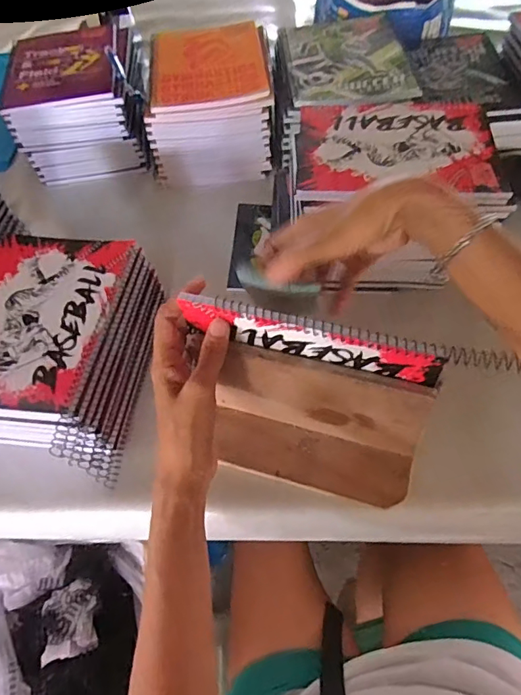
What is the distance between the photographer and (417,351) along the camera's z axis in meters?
0.32

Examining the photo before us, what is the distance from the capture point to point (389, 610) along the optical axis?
0.57m

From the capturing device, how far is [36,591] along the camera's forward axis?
49.4 centimetres

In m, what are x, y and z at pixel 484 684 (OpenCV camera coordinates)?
(0.207, 0.311, 0.444)

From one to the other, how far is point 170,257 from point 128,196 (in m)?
0.13

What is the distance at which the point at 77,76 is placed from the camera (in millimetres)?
607

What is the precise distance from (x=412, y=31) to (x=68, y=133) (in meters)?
0.49

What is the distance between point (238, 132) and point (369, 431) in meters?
0.41

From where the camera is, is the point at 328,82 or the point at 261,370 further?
the point at 328,82

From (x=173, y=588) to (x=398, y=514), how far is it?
0.23 m

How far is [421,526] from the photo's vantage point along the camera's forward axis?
1.459 feet

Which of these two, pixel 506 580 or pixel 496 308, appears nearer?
pixel 496 308

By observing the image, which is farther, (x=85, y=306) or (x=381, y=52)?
(x=381, y=52)

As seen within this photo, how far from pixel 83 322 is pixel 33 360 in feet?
0.18

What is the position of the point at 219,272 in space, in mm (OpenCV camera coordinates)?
(-48, -88, 564)

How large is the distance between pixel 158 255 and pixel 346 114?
0.27m

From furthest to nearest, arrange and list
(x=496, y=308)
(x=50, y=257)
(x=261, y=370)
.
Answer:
(x=50, y=257) > (x=261, y=370) > (x=496, y=308)

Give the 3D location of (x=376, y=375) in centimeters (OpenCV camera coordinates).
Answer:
(8.6, 2.1, 35.5)

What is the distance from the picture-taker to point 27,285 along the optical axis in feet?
1.52

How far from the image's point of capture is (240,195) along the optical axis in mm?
641

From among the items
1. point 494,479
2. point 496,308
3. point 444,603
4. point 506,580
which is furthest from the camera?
point 506,580

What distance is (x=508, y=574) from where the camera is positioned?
3.525 ft

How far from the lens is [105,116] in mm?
615
